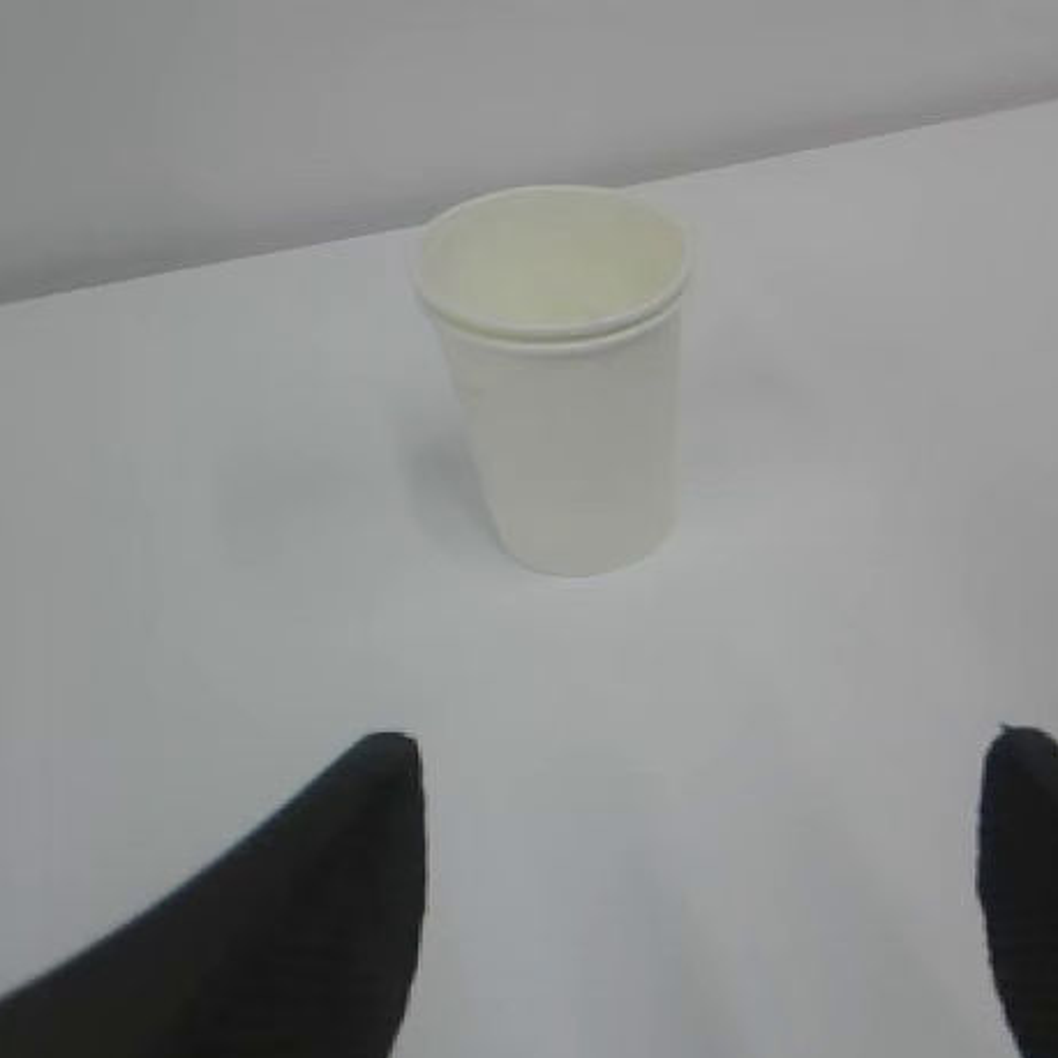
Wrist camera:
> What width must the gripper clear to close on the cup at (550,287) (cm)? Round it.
6 cm
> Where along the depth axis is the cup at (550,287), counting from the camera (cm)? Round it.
31 cm
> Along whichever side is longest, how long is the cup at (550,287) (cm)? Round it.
11 cm
